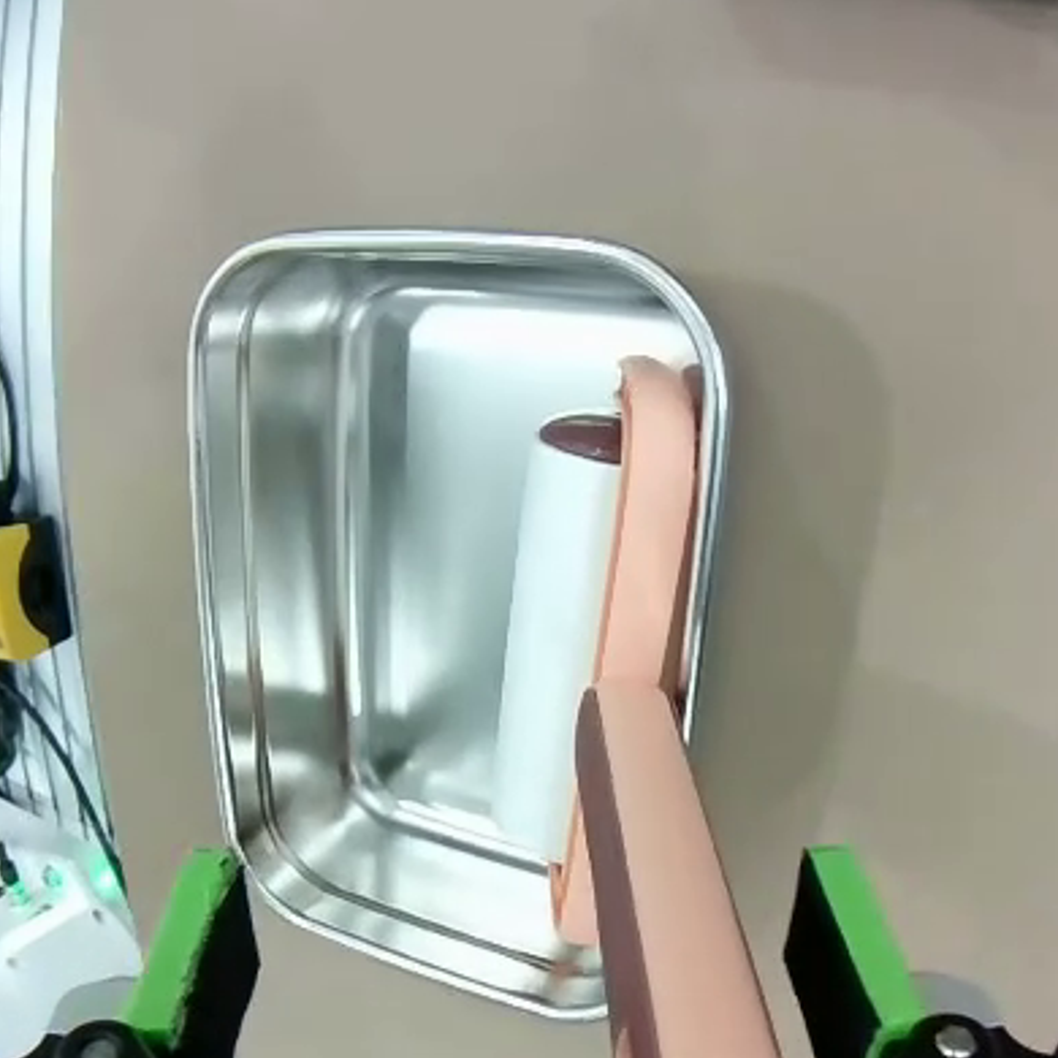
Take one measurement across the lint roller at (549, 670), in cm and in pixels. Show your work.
True size ≈ 10.3 cm
Edges: (528, 847), (580, 414)
Apparent size = √((580 − 528)² + (847 − 414)²) = 436 px
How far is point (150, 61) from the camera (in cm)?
26.1
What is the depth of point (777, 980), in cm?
27.4
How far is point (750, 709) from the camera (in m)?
0.25
